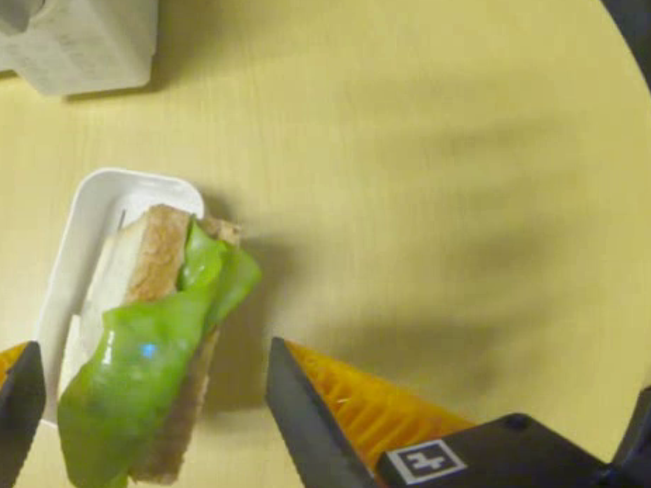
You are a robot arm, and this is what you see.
How distant is the surface at (x=127, y=317) from the surface at (x=373, y=211)? Use inches. 7
Say the depth of the surface at (x=76, y=305). Use inches. 9
Quick one: depth of the surface at (x=373, y=211)? Use inches. 10
Give the depth of the surface at (x=303, y=121) relative to the camera. Use inches. 11
